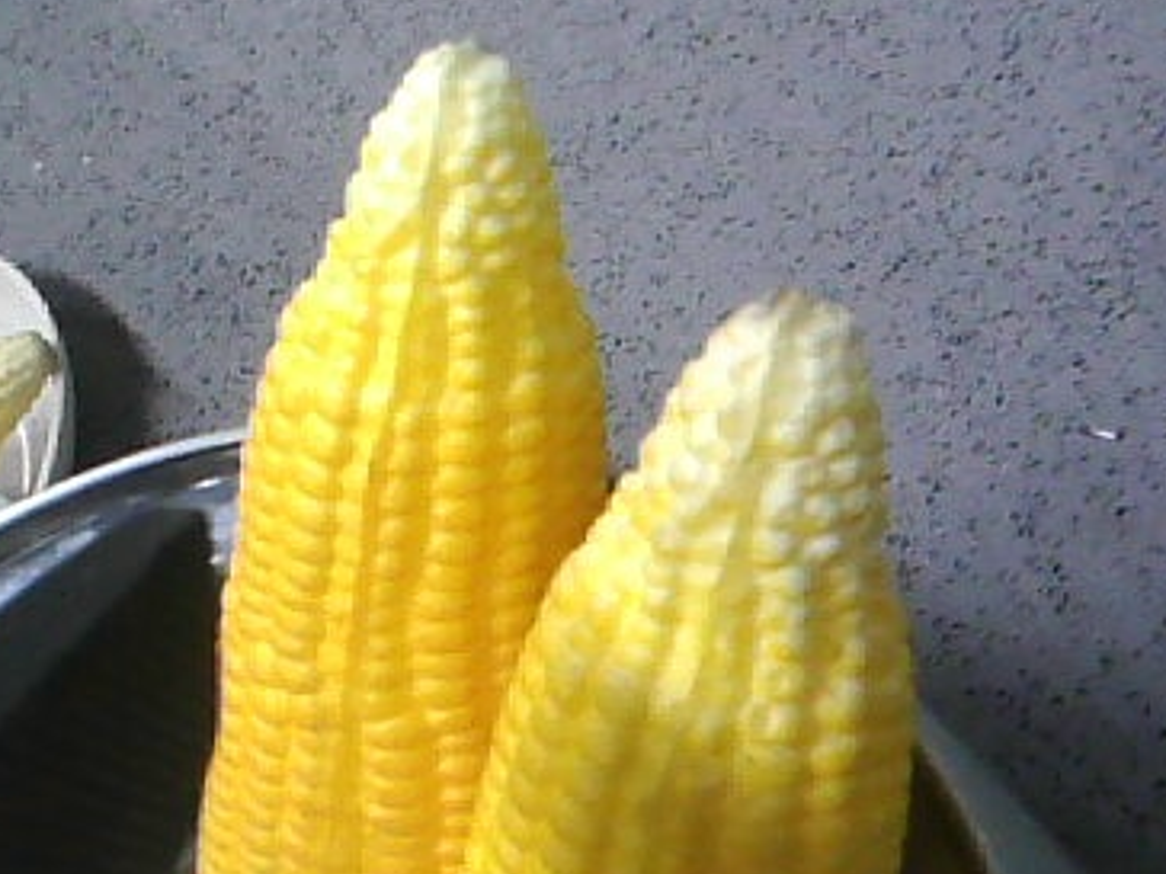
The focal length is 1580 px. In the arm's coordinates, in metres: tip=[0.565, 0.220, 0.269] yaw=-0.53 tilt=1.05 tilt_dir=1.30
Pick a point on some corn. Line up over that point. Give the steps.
Corn: at (680, 869)
Going straight down, the gripper lands at: (863, 763)
Offset right in the image ≈ -0.017 m
Offset up in the image ≈ -0.008 m
Image right, in the arm's axes = (cos(yaw), sin(yaw)) = (cos(-0.53), sin(-0.53)) = (0.863, -0.506)
Image up, in the arm's axes = (-sin(yaw), cos(yaw)) = (0.506, 0.863)
Move = offset right × image right + offset up × image up = -0.017 × (0.863, -0.506) + (-0.008) × (0.506, 0.863) = (-0.019, 0.002) m
Goal = tip + move = (0.565, 0.220) + (-0.019, 0.002) = (0.546, 0.222) m
Distance to move = √((-0.019)² + 0.002²) = 0.019 m
Lined up to begin with (within 0.02 m)? 0.019 < 0.02, so yes
